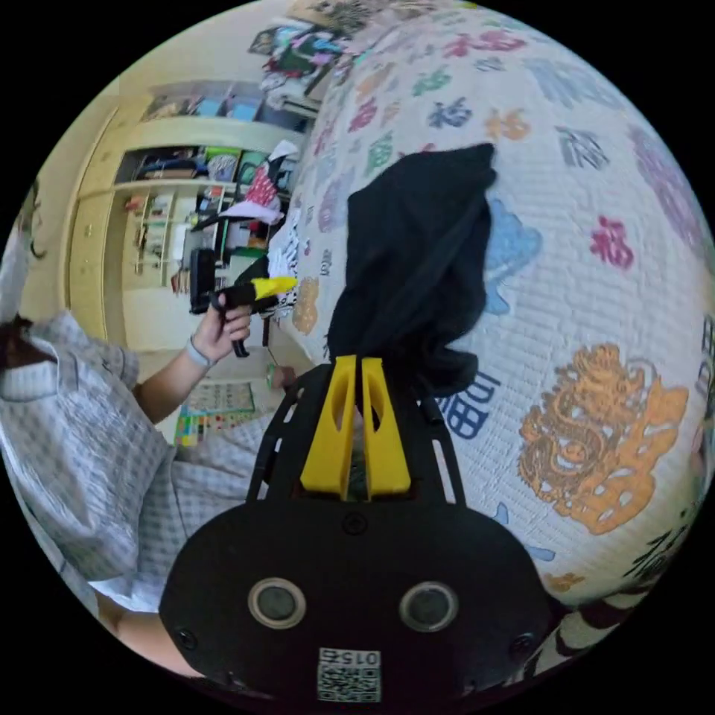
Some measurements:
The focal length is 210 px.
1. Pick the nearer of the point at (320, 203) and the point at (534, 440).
The point at (534, 440).
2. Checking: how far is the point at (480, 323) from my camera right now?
17.4 centimeters.
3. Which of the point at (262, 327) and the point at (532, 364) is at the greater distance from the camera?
The point at (262, 327).
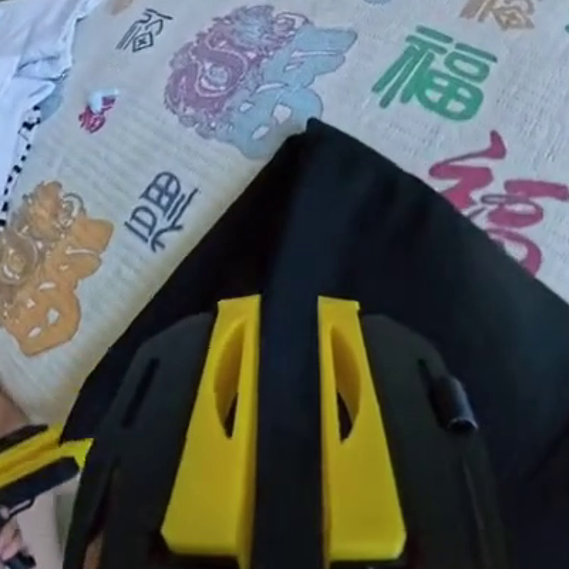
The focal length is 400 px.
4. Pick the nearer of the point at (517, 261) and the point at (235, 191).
The point at (517, 261).
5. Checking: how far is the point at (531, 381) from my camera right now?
24.7 centimeters.
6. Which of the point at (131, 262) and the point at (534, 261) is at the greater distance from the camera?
The point at (131, 262).
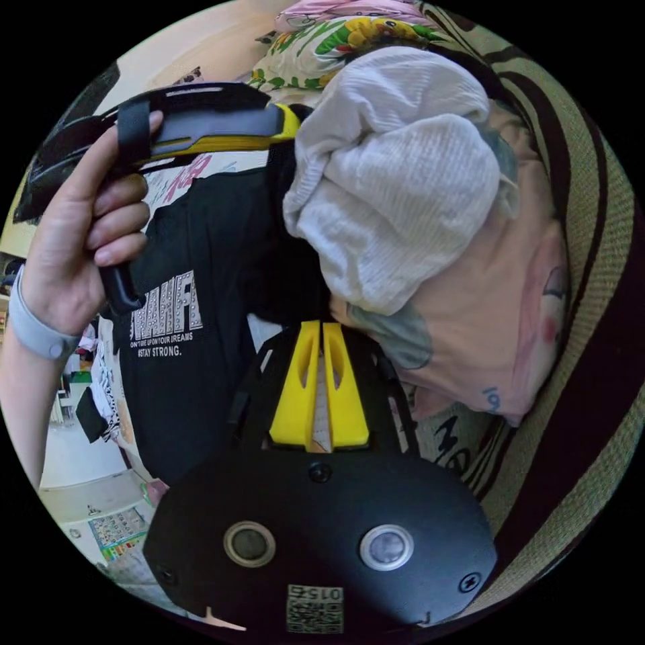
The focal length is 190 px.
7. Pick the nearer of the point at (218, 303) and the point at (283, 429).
The point at (283, 429).
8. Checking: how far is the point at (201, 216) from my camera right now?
24.8 centimeters.
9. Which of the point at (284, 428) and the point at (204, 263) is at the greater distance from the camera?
The point at (204, 263).
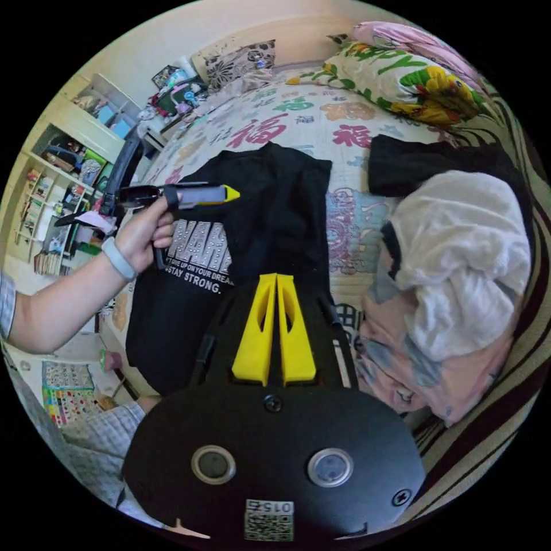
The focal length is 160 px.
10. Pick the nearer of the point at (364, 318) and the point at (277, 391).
The point at (277, 391).
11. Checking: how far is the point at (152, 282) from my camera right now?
32.9 centimeters.
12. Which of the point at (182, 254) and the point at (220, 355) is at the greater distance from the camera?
The point at (182, 254).
